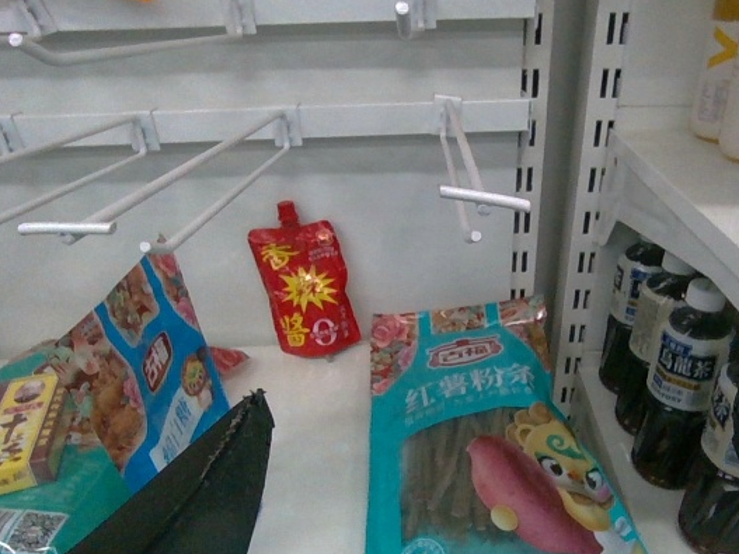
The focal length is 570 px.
- the teal snack bag seen at (498,480) range from camera: 0.423 meters
- Image up/down needed from the tool axis for the teal snack bag seen at (498,480): Down
- L/R of the teal snack bag seen at (498,480) w.r.t. gripper: Right
